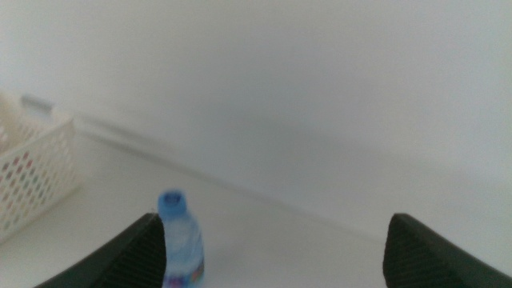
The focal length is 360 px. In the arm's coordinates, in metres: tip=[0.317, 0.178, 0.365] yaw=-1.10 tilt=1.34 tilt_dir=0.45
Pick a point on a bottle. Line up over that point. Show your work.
Bottle: pixel (182, 231)
Going straight down, the gripper lands: below the picture
Offset right in the picture ≈ -0.073 m
Offset up in the picture ≈ 0.212 m
Picture right, in the arm's axes = (cos(yaw), sin(yaw)) = (cos(-1.10), sin(-1.10)) = (0.454, -0.891)
Picture up, in the arm's axes = (-sin(yaw), cos(yaw)) = (0.891, 0.454)
Move = offset right × picture right + offset up × picture up = -0.073 × (0.454, -0.891) + 0.212 × (0.891, 0.454) = (0.156, 0.161) m
New position = tip + move = (0.317, 0.178) + (0.156, 0.161) = (0.473, 0.339) m
Length of the move = √(0.156² + 0.161²) = 0.224 m
Lined up before moving (within 0.02 m)? 0.224 ≥ 0.02, so no
